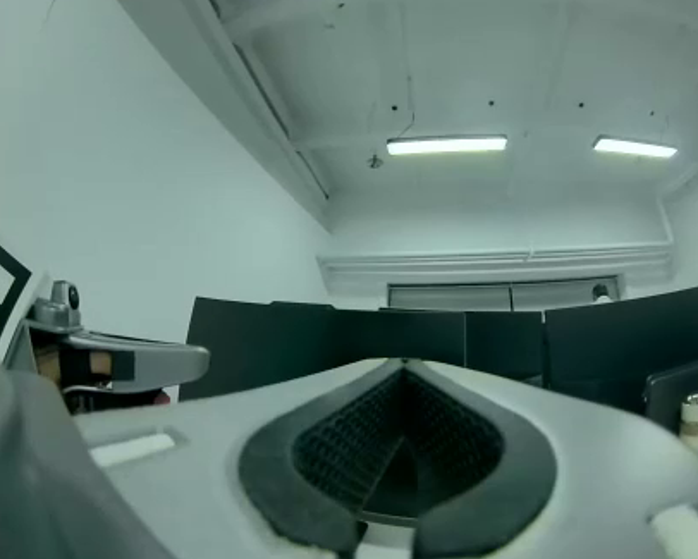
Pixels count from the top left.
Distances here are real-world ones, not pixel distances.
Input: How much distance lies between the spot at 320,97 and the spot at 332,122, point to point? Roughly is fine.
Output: Looks like 0.4m.
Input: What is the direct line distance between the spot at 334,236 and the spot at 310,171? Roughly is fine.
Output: About 1.0m apart.
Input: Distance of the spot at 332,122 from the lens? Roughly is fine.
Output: It's about 2.8m away.
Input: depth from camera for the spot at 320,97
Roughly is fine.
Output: Around 2.4m.
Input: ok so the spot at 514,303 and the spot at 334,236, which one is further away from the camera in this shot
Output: It would be the spot at 334,236.
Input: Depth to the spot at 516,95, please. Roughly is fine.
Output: It's roughly 1.9m from the lens.
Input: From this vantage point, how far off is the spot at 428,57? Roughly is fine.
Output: Depth: 1.8m.
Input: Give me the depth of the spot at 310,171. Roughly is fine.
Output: Somewhere near 3.5m.
